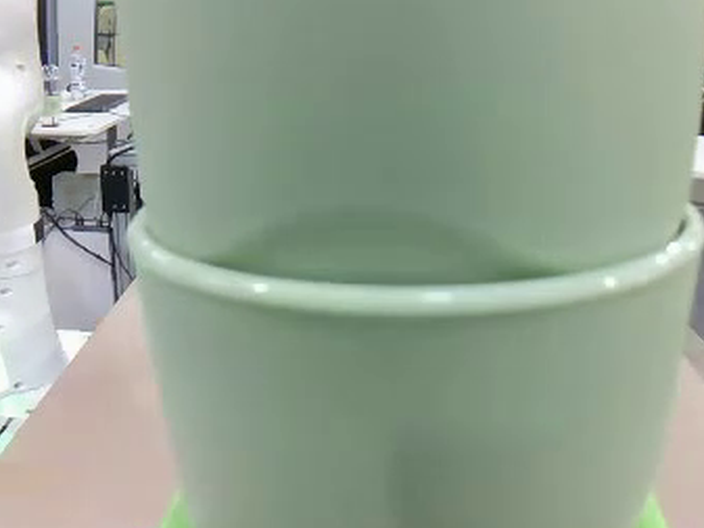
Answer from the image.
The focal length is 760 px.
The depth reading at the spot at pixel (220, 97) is 7.1 centimetres.
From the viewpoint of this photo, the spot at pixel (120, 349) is 70.8 centimetres away.
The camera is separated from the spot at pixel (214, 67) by 7.1 centimetres.
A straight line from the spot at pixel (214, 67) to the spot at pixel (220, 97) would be 0.3 centimetres long.
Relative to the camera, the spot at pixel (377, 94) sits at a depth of 6.6 centimetres.
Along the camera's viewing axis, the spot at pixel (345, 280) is 7.3 centimetres out.
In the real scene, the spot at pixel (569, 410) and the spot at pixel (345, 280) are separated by 2.8 centimetres, point to point.
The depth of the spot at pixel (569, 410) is 7.7 centimetres.
